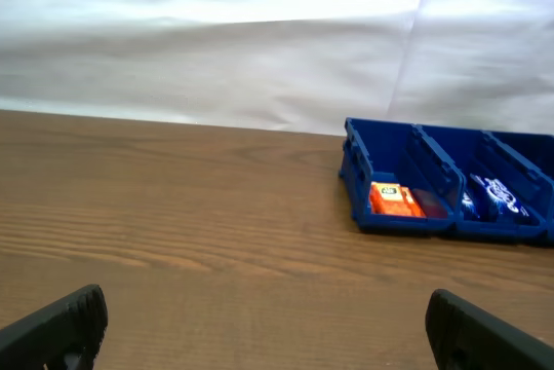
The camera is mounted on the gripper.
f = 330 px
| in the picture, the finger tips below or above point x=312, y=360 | above |
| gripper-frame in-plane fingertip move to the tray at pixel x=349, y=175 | 9.7 centimetres to the right, 11.0 centimetres down |
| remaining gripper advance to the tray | 33.6 centimetres |
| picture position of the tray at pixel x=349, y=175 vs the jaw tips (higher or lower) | higher |
